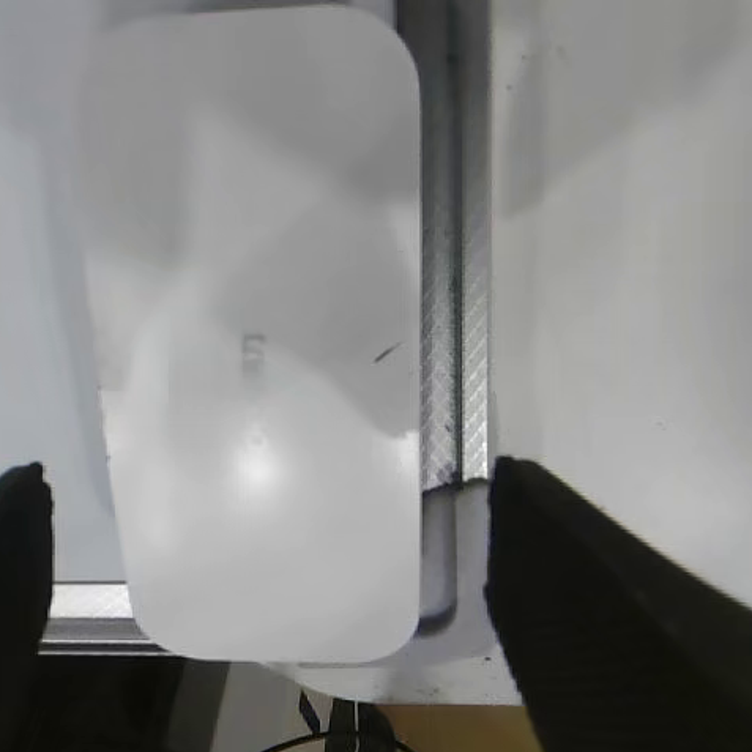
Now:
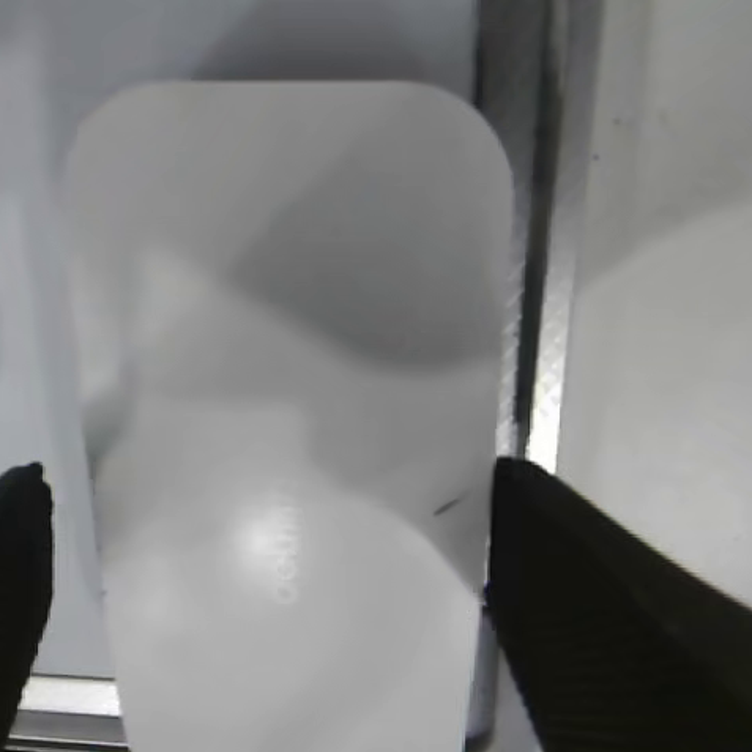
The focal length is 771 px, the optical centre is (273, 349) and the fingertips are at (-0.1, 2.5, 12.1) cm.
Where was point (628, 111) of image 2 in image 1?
[531, 46]
